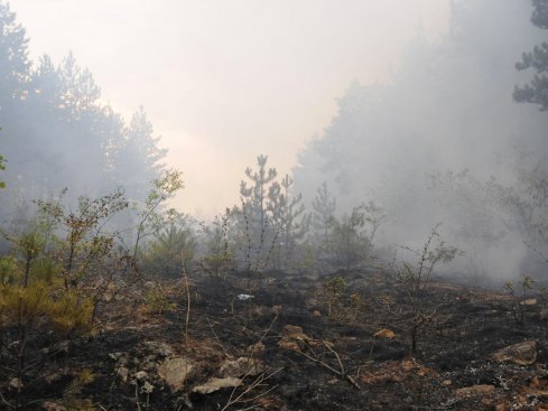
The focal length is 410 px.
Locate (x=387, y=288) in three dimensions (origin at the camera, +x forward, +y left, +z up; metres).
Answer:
(9.13, -2.52, -1.85)

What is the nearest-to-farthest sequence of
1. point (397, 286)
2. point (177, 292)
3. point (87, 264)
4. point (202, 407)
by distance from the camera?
point (202, 407)
point (87, 264)
point (177, 292)
point (397, 286)

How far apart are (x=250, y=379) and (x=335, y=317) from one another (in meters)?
2.75

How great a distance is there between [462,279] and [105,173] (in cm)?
3497

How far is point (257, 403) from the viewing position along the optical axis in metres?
3.40

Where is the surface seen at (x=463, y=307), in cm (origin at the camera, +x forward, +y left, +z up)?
(710, -327, -176)

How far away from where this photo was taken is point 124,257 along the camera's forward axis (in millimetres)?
4861

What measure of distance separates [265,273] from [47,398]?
797 cm

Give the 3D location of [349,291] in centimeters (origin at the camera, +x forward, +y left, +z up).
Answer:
(885, -162, -186)

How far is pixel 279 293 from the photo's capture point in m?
7.84

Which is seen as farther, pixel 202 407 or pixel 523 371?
pixel 523 371

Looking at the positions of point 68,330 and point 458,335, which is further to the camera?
point 458,335

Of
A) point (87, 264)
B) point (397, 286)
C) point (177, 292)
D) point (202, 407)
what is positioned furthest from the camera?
point (397, 286)

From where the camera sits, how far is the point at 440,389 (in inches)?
150

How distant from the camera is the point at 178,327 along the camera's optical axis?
16.3 feet

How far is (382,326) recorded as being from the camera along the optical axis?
6170 mm

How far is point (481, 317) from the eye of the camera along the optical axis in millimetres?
6326

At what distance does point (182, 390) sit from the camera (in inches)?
138

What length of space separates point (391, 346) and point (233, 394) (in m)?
2.43

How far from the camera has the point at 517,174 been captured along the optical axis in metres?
22.6

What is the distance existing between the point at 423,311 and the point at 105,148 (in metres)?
39.9

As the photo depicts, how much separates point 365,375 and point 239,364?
52.7 inches
